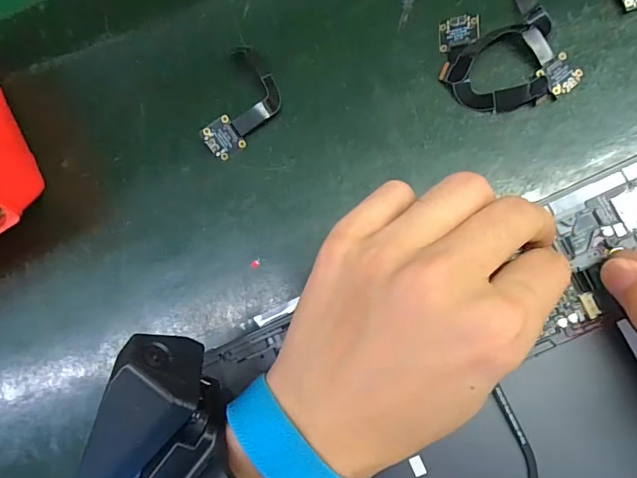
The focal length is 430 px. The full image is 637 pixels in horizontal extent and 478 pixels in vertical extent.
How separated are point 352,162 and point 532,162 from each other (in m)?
0.10

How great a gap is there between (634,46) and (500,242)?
0.17 m

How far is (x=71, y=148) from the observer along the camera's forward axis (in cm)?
25.9

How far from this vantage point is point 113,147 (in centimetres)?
25.8

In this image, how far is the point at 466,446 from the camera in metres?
0.20

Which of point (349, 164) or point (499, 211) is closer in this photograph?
point (499, 211)

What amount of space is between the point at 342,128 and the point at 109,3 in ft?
0.55

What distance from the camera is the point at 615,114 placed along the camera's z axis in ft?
0.75

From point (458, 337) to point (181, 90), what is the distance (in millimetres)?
213

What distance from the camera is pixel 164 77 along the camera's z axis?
0.26 metres

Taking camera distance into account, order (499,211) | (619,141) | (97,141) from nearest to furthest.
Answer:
(499,211), (619,141), (97,141)

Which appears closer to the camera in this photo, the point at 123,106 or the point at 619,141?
the point at 619,141

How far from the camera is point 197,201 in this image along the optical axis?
9.74 inches

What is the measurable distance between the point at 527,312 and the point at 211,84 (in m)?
0.21

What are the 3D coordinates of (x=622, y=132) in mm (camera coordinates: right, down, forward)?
(161, -56, 227)

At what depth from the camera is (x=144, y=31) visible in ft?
0.86

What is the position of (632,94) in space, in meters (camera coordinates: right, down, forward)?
(0.167, -0.077, 0.228)

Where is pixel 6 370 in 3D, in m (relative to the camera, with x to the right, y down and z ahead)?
(-0.185, 0.078, 0.253)

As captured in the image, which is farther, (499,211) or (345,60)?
(345,60)

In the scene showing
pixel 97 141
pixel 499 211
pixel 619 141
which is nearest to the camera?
pixel 499 211

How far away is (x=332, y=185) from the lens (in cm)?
24.2

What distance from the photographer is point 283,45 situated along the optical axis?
0.25m
